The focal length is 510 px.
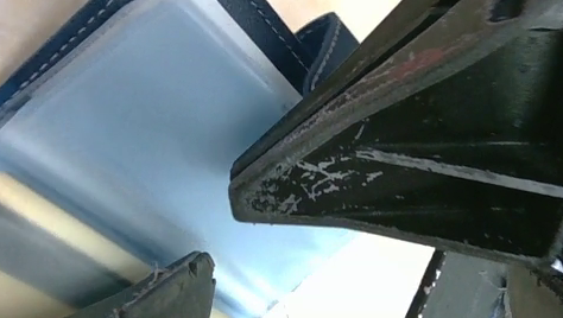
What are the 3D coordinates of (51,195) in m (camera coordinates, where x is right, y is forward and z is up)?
(-0.055, 0.133, -0.009)

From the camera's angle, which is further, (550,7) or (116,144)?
(116,144)

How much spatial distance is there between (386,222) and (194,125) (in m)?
0.056

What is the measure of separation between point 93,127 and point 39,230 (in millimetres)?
28

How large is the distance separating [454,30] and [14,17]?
11.1 cm

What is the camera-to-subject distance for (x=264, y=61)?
14.0cm

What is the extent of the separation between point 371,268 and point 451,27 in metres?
0.152

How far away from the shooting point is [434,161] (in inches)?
4.27

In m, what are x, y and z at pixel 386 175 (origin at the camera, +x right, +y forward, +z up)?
(0.025, 0.118, -0.004)

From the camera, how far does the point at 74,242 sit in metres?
0.135

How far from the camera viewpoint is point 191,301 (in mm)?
134

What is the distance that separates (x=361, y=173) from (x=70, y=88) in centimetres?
7.0

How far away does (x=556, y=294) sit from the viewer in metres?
0.103

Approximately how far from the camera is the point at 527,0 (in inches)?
3.13

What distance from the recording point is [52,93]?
0.128m

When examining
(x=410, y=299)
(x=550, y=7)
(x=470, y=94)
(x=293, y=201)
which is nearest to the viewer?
(x=550, y=7)

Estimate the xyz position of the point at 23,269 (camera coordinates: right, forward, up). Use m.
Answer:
(-0.060, 0.128, -0.026)

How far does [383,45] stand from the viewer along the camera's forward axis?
0.109 metres

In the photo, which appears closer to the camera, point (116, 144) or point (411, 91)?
point (411, 91)

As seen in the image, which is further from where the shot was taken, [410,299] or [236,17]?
[410,299]

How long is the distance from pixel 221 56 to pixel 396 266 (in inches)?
5.69

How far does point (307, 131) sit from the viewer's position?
0.366 feet

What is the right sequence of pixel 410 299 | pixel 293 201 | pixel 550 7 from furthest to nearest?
pixel 410 299, pixel 293 201, pixel 550 7
